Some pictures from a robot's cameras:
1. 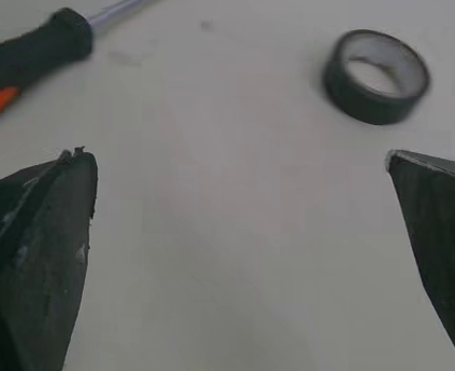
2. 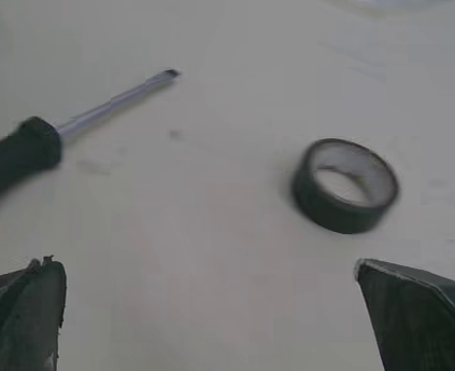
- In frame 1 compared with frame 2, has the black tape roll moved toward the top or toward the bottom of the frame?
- Toward the top
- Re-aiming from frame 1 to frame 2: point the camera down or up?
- Up
